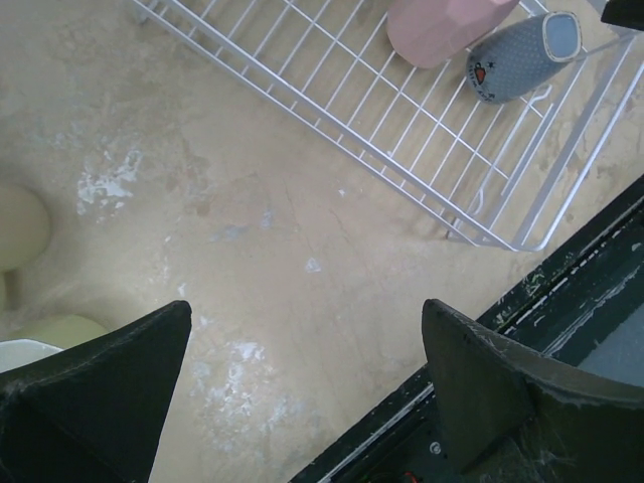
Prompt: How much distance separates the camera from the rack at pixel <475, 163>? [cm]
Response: about 46.8 cm

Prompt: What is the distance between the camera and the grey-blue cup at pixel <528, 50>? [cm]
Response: about 33.9 cm

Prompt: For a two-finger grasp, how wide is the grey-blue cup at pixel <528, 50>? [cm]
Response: about 6.0 cm

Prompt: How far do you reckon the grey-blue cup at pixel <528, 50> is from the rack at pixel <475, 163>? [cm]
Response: about 14.8 cm

